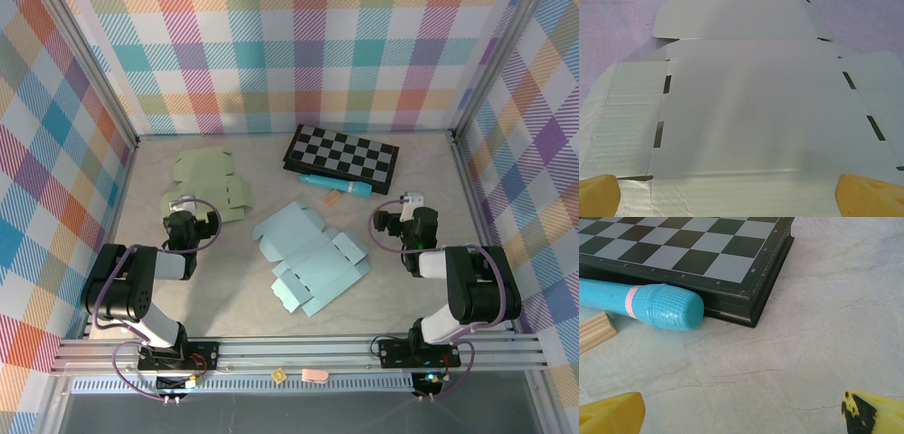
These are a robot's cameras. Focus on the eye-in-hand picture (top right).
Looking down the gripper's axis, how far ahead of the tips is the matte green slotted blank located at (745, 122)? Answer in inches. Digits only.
2.2
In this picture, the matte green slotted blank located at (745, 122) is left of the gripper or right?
right
